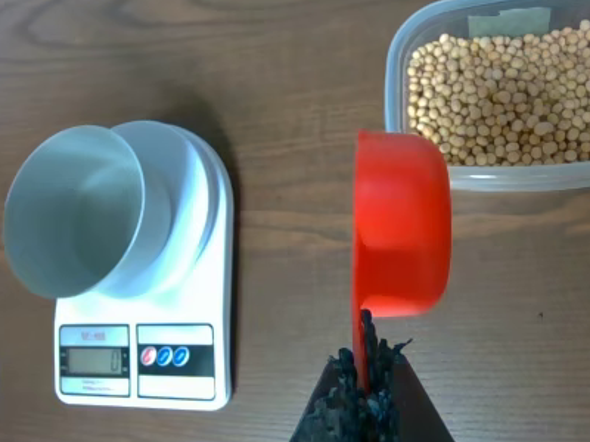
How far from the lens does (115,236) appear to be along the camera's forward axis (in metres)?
0.384

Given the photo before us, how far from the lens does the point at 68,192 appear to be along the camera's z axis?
0.392m

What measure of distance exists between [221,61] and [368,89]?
0.138 metres

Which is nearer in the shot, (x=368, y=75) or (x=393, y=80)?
(x=393, y=80)

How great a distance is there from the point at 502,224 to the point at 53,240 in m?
0.329

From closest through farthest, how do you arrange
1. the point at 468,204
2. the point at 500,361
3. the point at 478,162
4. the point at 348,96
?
the point at 478,162 → the point at 500,361 → the point at 468,204 → the point at 348,96

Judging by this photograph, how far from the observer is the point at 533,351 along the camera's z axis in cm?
28.7

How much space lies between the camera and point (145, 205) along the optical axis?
0.320 meters

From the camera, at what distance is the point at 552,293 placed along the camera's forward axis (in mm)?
289

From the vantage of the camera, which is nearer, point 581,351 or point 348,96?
point 581,351

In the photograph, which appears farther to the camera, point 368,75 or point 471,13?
point 368,75

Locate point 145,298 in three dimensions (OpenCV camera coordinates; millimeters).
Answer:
(-111, 59, 377)

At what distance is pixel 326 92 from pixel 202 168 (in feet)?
0.373

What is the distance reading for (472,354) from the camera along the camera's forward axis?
30.1 centimetres

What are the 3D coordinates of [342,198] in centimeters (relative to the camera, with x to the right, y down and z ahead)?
(3.7, -1.7, 35.8)

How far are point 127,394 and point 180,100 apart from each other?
245 mm

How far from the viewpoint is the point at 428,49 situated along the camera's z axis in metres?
0.295

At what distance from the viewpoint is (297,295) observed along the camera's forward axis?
0.357 metres

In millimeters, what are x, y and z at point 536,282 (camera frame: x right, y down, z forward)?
(157, 40, 294)

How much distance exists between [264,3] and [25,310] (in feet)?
1.126

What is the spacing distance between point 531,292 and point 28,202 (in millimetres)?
360

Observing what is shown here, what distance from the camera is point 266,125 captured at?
396 mm

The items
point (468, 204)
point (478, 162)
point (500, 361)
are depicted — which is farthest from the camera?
point (468, 204)
